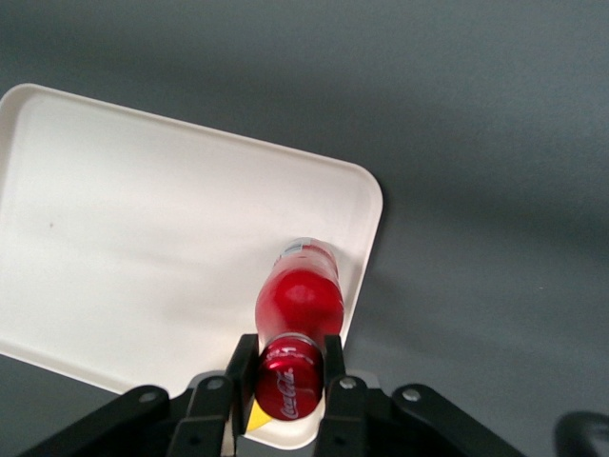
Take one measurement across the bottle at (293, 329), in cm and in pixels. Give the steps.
Real size ≈ 4.2 cm
Edges: (258, 329), (340, 329)
Apparent size = 340 - 258 = 82 px
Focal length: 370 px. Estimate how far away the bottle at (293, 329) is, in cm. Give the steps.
Distance from the camera = focal length · real size / apparent size = 370 · 4.2 / 82 = 19.0 cm
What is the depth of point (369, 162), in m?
0.323
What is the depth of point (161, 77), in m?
0.340
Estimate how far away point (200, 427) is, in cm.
8.3
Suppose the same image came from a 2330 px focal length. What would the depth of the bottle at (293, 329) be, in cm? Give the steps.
Distance from the camera = focal length · real size / apparent size = 2330 · 4.2 / 82 = 119.3 cm
